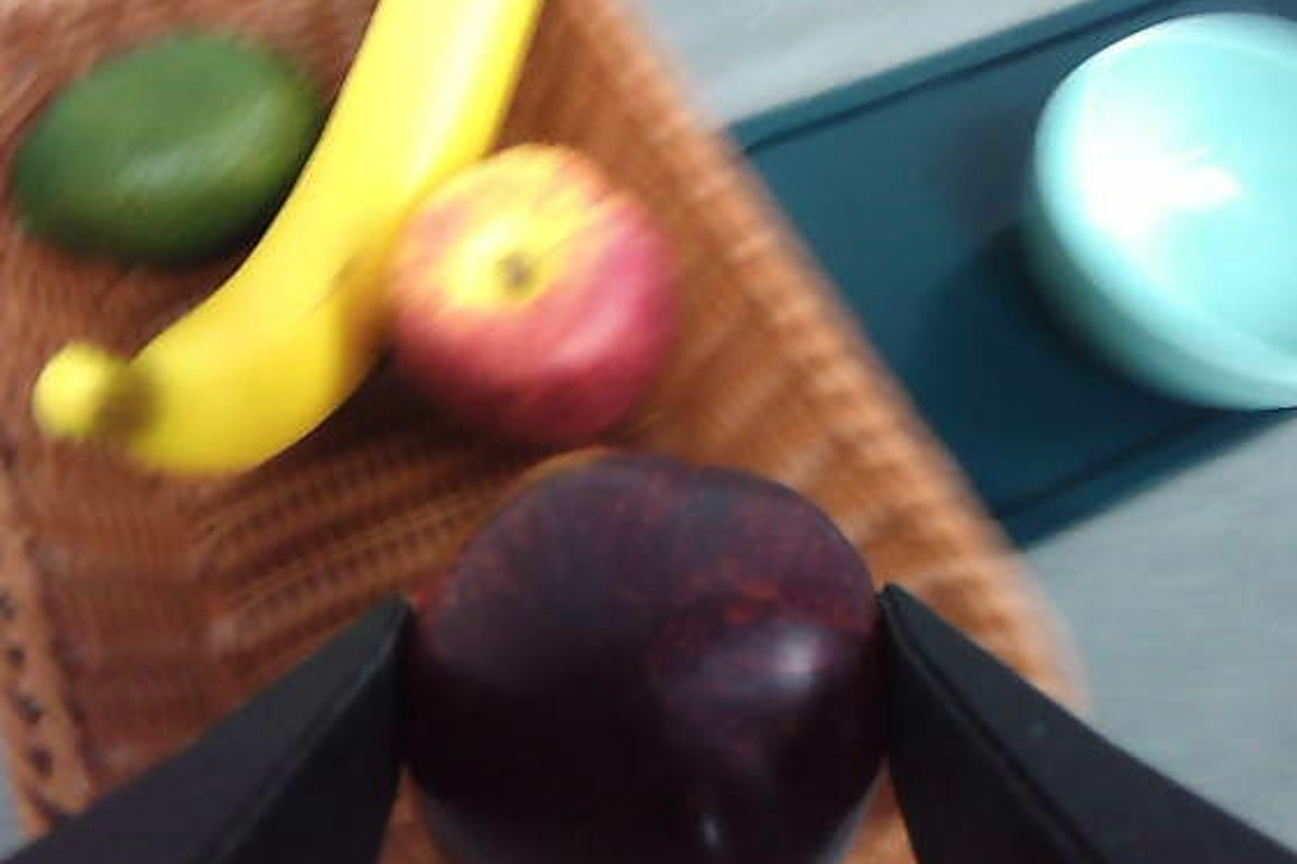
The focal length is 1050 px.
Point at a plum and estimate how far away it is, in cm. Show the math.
Pixel: (651, 686)
Endpoints: (408, 690), (876, 690)
Size in pixels = 876 - 408 = 468 px
Real size ~ 4.9 cm
Distance from the camera = focal length * real size / size in pixels = 1050 * 4.9 / 468 = 11.0 cm
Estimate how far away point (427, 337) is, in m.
0.246
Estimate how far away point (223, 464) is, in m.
0.245
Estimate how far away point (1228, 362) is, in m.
0.271
